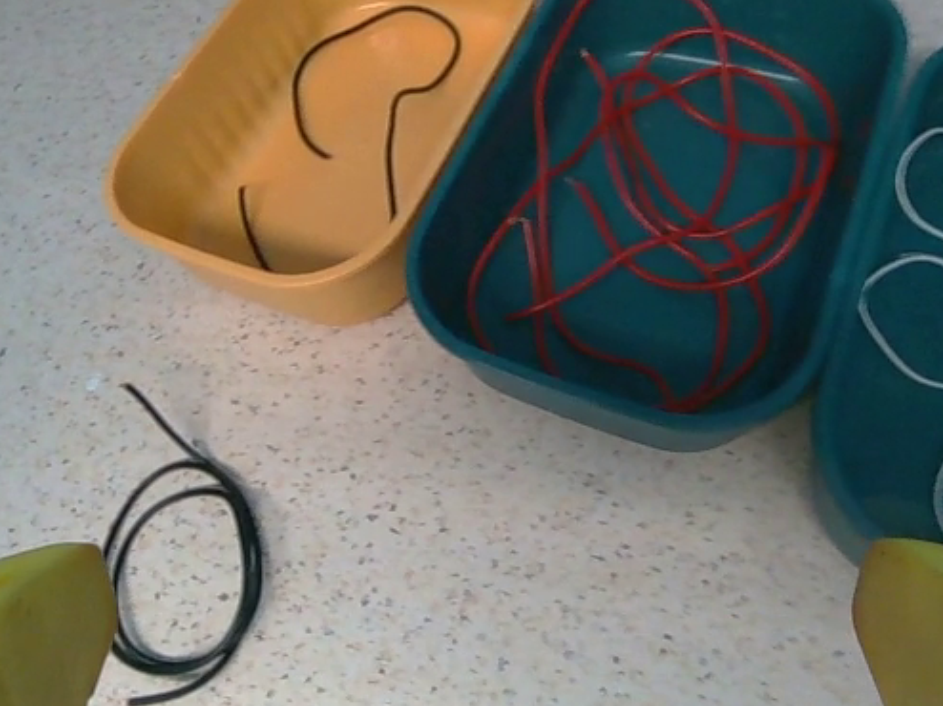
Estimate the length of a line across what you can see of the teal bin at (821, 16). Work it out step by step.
Real size ~ 16.2 cm
Edges: (466, 132), (853, 237)
Apparent size = sqrt((853 - 466)**2 + (237 - 132)**2) = 401 px
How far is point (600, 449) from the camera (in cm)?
32.0
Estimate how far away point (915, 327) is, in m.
0.318
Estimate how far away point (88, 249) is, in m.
0.426
